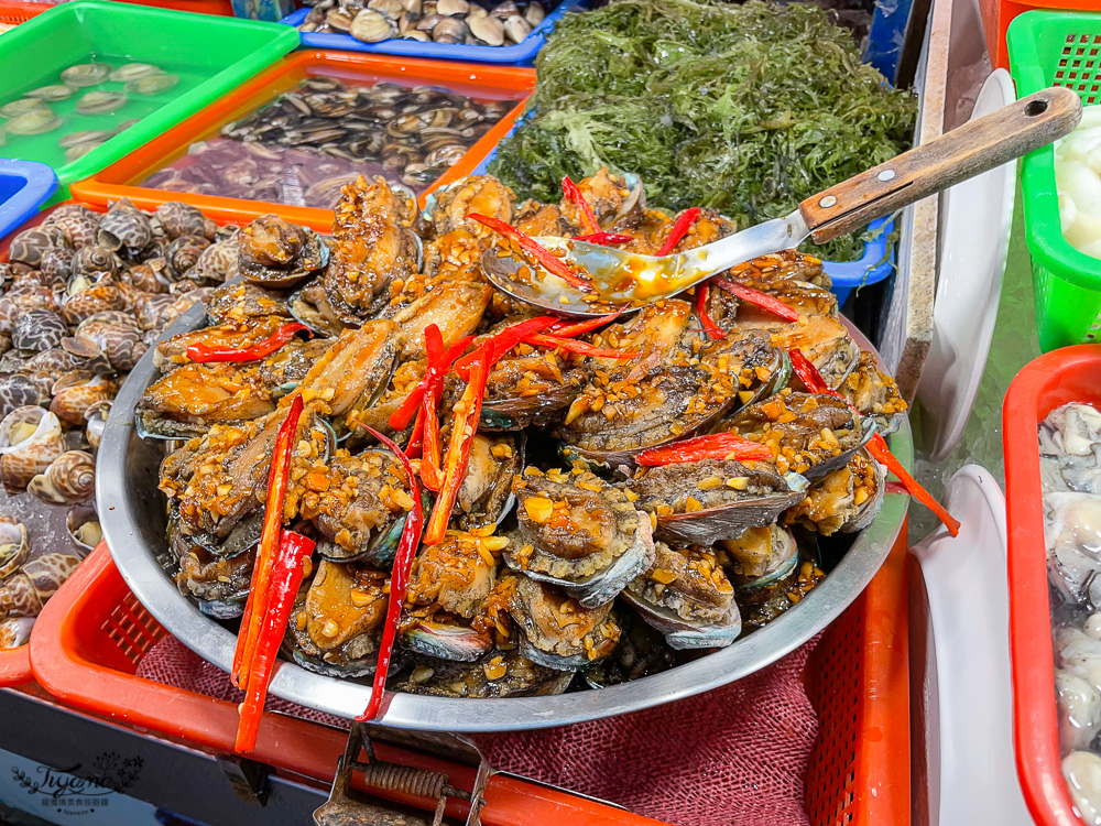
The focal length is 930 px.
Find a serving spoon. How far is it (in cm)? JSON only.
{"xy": [795, 227], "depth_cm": 46.3}
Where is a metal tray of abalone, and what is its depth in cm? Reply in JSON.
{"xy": [437, 713], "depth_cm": 37.9}
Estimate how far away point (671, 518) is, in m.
0.383
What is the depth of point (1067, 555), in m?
0.377
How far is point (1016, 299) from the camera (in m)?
0.568
